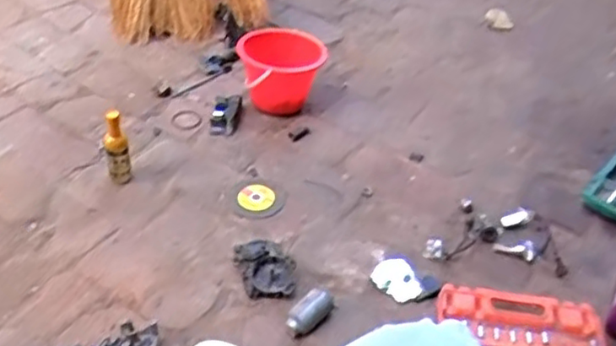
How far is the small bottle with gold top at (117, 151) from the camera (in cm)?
114.3
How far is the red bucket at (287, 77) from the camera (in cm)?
135.5
